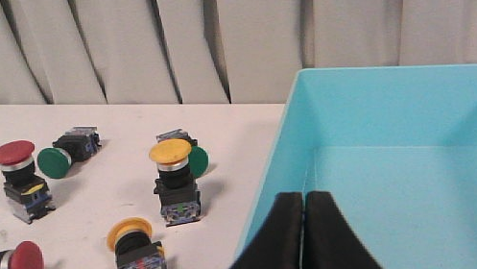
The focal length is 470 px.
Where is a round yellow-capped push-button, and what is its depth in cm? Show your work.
Position in the image: (167, 152)
Endpoints: (150, 151), (189, 151)
Apparent size = 189 − 150 = 39 px
True size ≈ 3.7 cm
Depth = focal length × true size / apparent size = 470 × 3.7 / 39 = 44.6 cm
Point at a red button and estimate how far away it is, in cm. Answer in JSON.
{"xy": [13, 152], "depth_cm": 48.0}
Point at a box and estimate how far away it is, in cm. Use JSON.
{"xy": [464, 183], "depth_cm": 49.8}
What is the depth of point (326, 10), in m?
0.61
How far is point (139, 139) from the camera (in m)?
0.64
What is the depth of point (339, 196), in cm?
48.9
